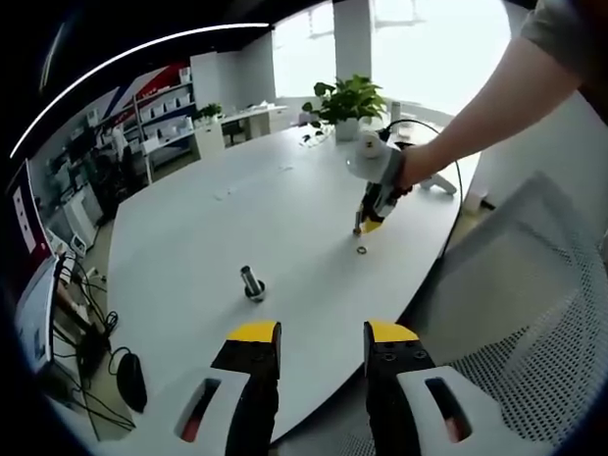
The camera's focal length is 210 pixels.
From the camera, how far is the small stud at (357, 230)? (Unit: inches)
Approximately 16.7 in.
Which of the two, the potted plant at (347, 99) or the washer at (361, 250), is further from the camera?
The potted plant.
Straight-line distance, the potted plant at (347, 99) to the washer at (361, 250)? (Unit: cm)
Approximately 81.1 cm.
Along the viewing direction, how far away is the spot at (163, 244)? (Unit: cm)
Approximately 47.4 cm.
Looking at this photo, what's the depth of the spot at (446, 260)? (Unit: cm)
Approximately 33.6 cm.
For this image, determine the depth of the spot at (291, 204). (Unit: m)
Approximately 0.552 m.
